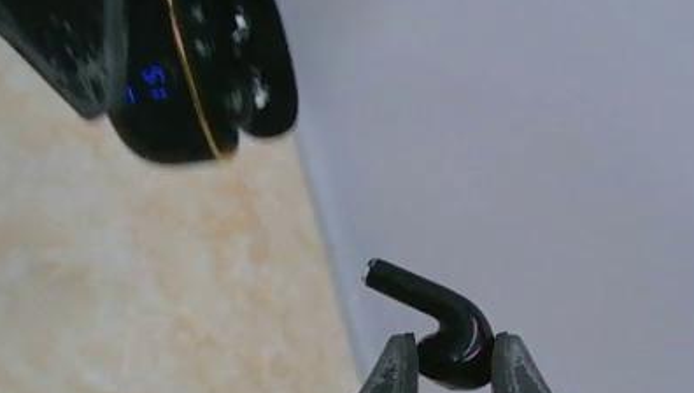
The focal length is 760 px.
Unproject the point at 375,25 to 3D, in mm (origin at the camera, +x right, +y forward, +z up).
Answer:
(30, 721, 157)

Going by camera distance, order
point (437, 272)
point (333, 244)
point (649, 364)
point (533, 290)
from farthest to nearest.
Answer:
point (333, 244) > point (437, 272) > point (533, 290) > point (649, 364)

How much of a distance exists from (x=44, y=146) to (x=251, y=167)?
18.3cm

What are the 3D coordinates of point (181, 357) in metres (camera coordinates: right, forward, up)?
(-0.116, 0.568, -0.117)

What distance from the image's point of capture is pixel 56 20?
0.203 m

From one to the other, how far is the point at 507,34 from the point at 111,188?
1.103 feet

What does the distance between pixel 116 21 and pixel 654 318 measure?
1.641ft

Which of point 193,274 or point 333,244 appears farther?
point 333,244

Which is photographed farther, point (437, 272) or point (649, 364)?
point (437, 272)

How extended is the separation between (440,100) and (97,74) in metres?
0.500

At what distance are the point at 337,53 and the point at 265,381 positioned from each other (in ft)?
1.042

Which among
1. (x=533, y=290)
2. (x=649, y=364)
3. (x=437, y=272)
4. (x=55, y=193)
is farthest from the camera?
(x=437, y=272)

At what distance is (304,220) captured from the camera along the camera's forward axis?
0.716 m

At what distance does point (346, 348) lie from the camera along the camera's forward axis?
0.706 metres

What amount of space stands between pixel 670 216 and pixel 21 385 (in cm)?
46.2

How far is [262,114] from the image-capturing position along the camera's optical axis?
231 millimetres

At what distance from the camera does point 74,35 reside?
205 mm

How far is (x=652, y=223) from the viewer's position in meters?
0.574

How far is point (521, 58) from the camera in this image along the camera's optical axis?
637 millimetres

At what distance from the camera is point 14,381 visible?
476 mm

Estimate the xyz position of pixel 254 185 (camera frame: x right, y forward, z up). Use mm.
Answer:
(-76, 682, 8)

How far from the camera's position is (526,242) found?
639 millimetres
